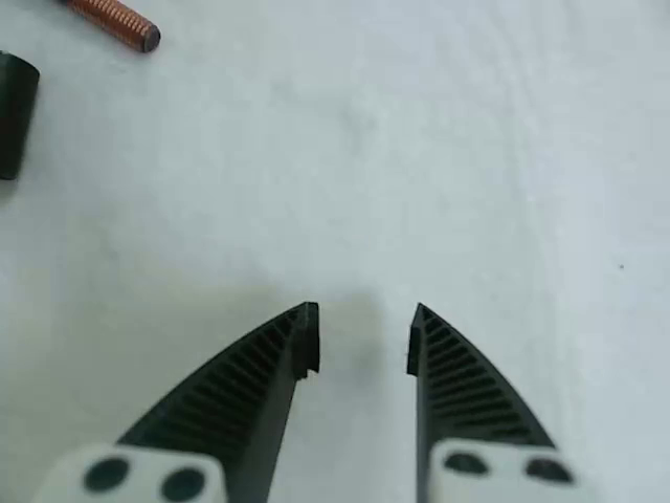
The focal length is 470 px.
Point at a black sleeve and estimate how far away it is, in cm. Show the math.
Position in the image: (16, 114)
Edges: (19, 58), (19, 172)
Span in pixels = 172 − 58 = 114 px
True span ≈ 3.5 cm
Distance from the camera = focal length × true span / span in pixels = 470 × 3.5 / 114 = 14.4 cm
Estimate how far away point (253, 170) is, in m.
0.15
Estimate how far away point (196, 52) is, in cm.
14.9
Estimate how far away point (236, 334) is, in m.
0.14
